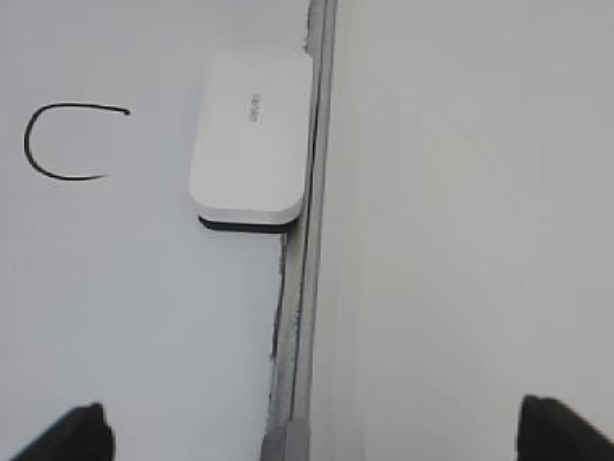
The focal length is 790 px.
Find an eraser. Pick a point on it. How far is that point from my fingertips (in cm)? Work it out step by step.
Where the fingertips would meet: pixel (313, 455), depth ≈ 12.1 cm
Eraser: pixel (253, 134), depth ≈ 43.3 cm
Ahead = object depth - fingertip depth = 43.3 - 12.1 = 31.2 cm
Right of the fingertips ≈ -3.6 cm
Down from the fingertips ≈ -11.0 cm
Total distance = √(ahead² + right² + down²) = √(31.2² + (-3.6)² + (-11.0)²) = 33.3 cm
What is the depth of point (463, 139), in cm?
48.1
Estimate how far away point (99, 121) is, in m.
0.471
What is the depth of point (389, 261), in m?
0.423
